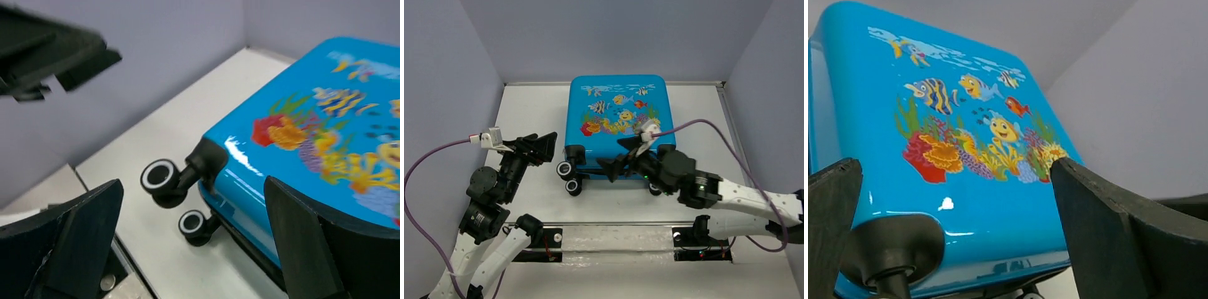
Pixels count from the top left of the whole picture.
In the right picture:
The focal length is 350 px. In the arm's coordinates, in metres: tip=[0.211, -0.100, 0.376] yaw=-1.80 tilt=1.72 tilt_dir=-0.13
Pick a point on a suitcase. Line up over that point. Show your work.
Suitcase: at (861, 83)
Where the gripper would land: (840, 291)
Offset right in the picture ≈ -0.039 m, ignoring height (the point only appears right of the landing spot because of the viewpoint)
Offset up in the picture ≈ 0.204 m
Picture right, in the arm's axes = (cos(yaw), sin(yaw)) = (cos(-1.80), sin(-1.80)) = (-0.227, -0.974)
Picture up, in the arm's axes = (-sin(yaw), cos(yaw)) = (0.974, -0.227)
Move = offset right × picture right + offset up × picture up = -0.039 × (-0.227, -0.974) + 0.204 × (0.974, -0.227) = (0.208, -0.008) m
Target = tip + move = (0.211, -0.100) + (0.208, -0.008) = (0.419, -0.108) m
Distance to move = √(0.208² + (-0.008)²) = 0.208 m
Lined up before moving (within 0.02 m)? 0.208 ≥ 0.02, so no
